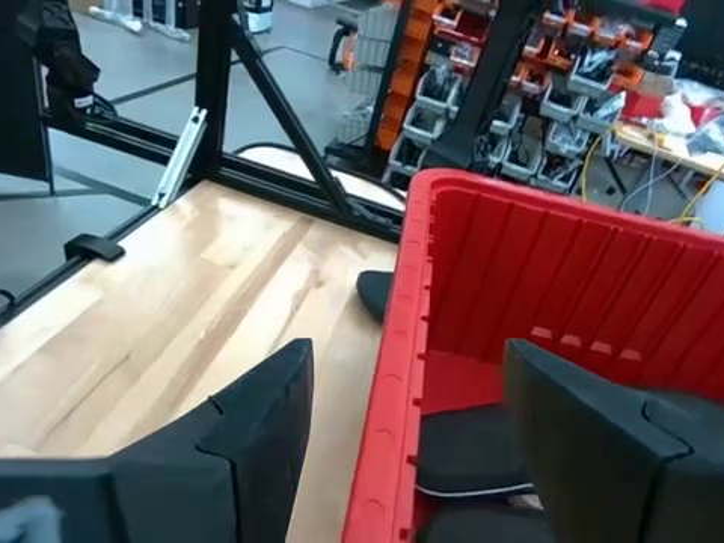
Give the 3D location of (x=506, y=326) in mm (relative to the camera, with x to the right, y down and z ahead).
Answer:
(152, 58, 515)

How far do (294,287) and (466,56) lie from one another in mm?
1877

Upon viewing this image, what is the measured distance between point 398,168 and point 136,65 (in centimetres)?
234.4

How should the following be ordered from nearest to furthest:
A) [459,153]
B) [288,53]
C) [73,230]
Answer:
1. [459,153]
2. [73,230]
3. [288,53]

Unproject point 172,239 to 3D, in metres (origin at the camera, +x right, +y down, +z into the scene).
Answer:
(-0.240, -0.041, 0.613)

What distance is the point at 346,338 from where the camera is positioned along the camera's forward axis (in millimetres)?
537

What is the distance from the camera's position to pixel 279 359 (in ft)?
0.299

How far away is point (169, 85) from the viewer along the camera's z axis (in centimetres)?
335.3

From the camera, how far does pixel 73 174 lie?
2.210 meters

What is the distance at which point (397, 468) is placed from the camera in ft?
0.640

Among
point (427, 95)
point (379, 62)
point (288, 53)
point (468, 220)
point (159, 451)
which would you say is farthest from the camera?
point (288, 53)

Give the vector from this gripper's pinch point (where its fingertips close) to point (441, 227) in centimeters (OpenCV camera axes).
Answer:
(6.4, -6.1, 35.0)

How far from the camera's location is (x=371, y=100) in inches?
108.71

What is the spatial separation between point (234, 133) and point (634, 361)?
2831 millimetres

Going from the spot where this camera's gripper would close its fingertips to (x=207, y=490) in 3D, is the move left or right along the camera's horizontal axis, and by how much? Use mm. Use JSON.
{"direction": "left", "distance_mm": 27}

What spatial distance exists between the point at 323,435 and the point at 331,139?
2874mm

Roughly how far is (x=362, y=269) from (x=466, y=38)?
5.914 feet

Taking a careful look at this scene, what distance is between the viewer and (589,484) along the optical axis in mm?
72

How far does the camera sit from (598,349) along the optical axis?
1.674ft

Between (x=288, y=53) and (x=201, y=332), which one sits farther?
(x=288, y=53)

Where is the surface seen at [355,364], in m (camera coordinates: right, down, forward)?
(-0.007, 0.097, 0.511)

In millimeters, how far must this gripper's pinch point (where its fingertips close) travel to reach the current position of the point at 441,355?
443

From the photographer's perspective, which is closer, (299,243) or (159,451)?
(159,451)

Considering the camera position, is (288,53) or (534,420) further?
(288,53)

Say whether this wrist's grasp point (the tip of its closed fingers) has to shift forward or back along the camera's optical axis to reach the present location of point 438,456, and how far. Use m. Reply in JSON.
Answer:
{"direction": "forward", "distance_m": 0.279}

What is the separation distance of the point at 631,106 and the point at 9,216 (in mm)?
2707

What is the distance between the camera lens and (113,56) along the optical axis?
11.698ft
